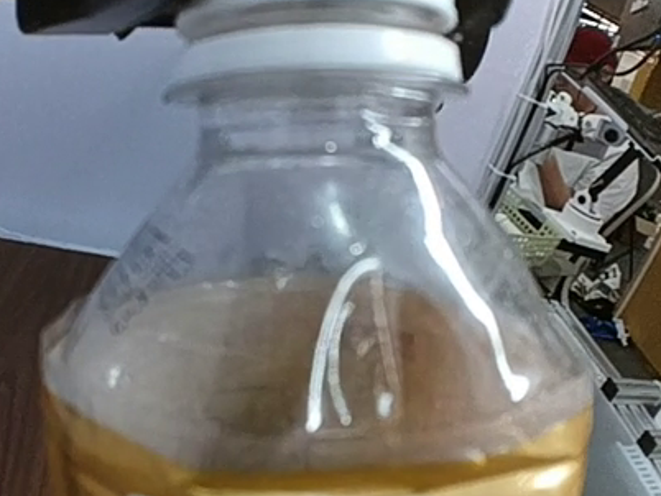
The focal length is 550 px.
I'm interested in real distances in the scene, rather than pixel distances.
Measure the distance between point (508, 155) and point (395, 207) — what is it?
29.22 inches

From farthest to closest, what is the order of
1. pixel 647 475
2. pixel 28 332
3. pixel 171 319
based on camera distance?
1. pixel 647 475
2. pixel 28 332
3. pixel 171 319

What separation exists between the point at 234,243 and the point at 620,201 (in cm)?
147.9

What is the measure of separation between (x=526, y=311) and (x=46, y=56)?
2.248 ft

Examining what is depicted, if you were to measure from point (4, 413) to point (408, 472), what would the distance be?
48.3 centimetres

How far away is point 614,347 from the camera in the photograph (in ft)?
8.455

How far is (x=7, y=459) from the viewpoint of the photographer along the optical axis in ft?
1.233

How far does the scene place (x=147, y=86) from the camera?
2.083 ft

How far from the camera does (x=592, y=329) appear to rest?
8.721ft

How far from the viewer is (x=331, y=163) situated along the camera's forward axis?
62 mm

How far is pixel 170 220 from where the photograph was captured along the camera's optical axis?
6.4 cm

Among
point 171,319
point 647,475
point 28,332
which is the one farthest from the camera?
point 647,475

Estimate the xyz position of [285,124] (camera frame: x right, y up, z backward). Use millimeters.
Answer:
(-5, 14, -62)

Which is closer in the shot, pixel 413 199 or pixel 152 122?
pixel 413 199

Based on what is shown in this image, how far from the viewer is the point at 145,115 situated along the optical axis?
0.652 m

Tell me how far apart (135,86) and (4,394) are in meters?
0.394

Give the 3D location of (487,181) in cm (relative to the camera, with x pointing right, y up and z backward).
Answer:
(22.7, 9.7, -77.7)

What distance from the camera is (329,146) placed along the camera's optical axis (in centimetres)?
6.2

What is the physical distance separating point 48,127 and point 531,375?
706mm

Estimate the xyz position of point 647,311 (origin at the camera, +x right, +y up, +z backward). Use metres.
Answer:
(1.759, -0.326, -2.721)

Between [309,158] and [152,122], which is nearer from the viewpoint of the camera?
[309,158]

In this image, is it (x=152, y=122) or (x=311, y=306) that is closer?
(x=311, y=306)

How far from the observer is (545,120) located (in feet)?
2.391
